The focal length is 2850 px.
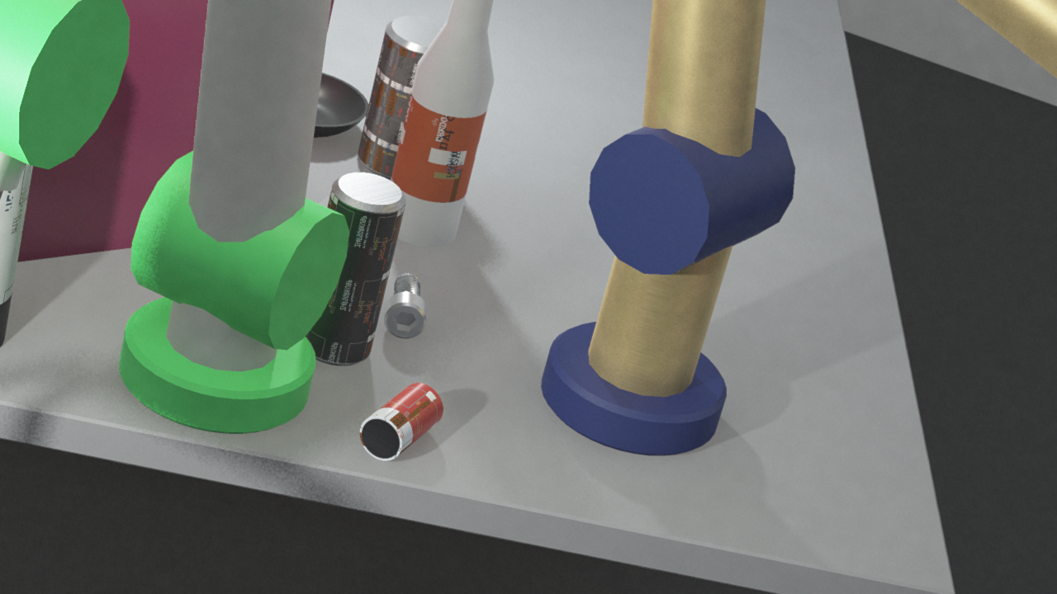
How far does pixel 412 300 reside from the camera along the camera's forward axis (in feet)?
6.831

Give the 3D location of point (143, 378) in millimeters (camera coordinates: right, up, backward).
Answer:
(-260, -55, -1926)

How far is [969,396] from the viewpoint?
4.103m

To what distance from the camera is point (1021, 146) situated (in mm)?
4916

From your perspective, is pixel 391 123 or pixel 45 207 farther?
pixel 391 123

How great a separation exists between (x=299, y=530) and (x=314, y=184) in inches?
48.28

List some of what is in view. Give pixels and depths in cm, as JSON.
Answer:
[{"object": "bolt", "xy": [405, 308], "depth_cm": 207.9}]

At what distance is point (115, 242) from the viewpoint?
2.105 m

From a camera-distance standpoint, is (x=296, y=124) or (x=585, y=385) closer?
(x=296, y=124)

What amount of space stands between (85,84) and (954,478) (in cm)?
253.7

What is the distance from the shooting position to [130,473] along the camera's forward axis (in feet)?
11.333

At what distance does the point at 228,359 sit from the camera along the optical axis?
6.329 feet

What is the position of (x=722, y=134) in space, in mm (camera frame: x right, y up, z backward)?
(132, 111, -1941)

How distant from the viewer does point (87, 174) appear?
2.056 meters

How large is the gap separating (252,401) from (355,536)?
1546 millimetres

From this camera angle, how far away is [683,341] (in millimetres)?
2016

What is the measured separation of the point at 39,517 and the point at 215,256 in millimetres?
1525

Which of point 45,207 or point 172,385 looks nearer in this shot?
point 172,385
